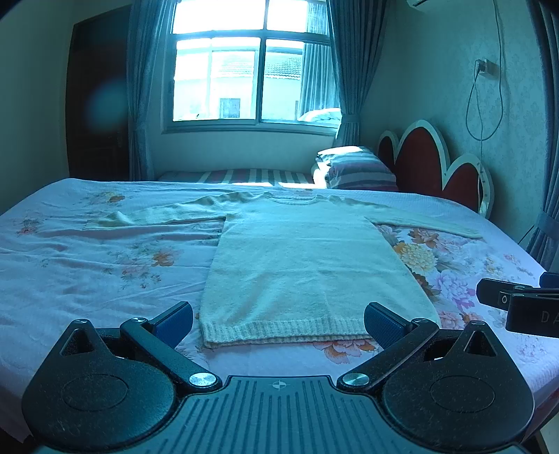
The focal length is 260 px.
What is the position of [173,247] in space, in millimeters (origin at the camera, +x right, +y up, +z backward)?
(-210, -15, -495)

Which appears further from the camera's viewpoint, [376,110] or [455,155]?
[376,110]

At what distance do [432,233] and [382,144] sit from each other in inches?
71.49

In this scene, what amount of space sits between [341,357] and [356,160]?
164.8 cm

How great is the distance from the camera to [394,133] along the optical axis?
1.976 meters

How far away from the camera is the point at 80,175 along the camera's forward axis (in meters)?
2.123

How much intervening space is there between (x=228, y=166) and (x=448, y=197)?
1843 millimetres

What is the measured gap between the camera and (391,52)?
1764 mm

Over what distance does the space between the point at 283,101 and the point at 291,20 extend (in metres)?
0.869

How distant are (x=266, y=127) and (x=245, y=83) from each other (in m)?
0.497

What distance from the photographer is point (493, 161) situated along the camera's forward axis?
95.8cm

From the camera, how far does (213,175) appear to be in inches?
86.29

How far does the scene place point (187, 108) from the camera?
85.75 inches

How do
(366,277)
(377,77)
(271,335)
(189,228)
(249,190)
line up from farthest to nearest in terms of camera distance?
(377,77), (249,190), (189,228), (366,277), (271,335)

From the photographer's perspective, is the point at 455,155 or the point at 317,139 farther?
the point at 317,139

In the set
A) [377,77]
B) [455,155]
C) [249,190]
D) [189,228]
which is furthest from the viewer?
[377,77]

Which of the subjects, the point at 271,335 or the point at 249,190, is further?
the point at 249,190

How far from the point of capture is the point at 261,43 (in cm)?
188.6

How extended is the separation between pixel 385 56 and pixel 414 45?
430 millimetres

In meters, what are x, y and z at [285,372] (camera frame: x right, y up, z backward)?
(0.009, -0.151, -0.271)

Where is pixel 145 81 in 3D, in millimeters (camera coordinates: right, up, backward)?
(-1151, 1375, -1728)

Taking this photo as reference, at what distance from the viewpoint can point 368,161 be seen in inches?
66.78

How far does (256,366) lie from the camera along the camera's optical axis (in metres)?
0.276
